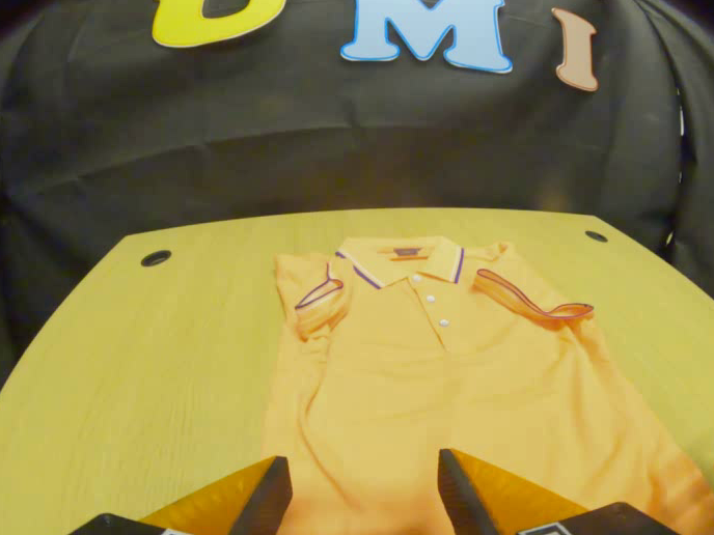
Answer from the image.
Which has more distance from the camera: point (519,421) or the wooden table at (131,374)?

The wooden table at (131,374).

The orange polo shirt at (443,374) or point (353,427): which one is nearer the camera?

Should be point (353,427).

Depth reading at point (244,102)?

Approximately 590mm.

